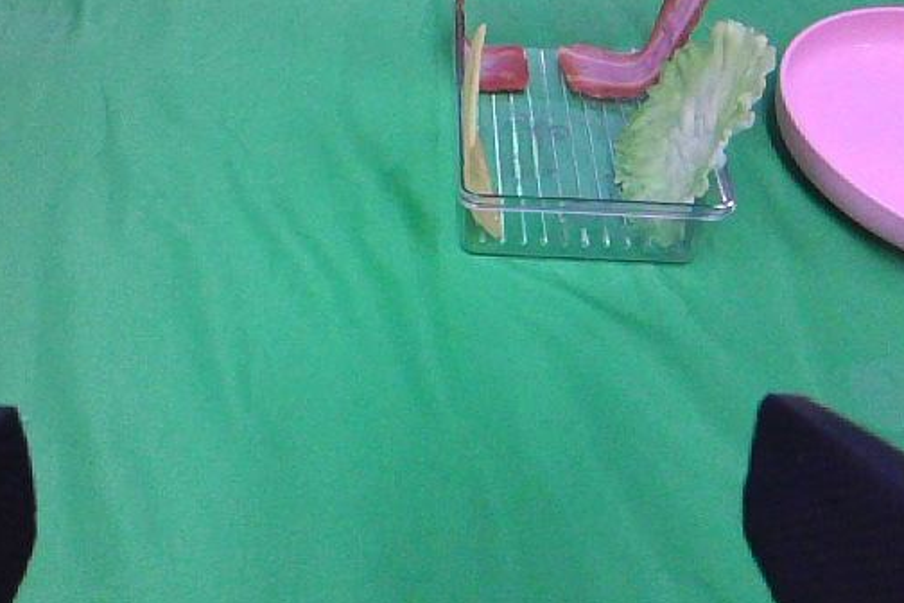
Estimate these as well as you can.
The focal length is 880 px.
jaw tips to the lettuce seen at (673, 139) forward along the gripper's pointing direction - 35.4 centimeters
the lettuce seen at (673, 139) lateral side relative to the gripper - right
